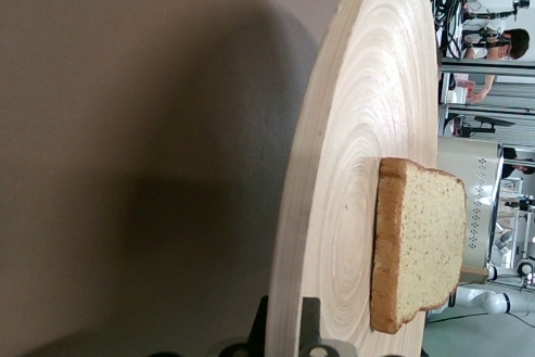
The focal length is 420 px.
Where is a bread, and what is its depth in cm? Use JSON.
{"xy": [422, 202], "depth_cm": 28.6}
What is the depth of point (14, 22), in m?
0.11
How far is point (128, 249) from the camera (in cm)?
16.0
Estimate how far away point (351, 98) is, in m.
0.21
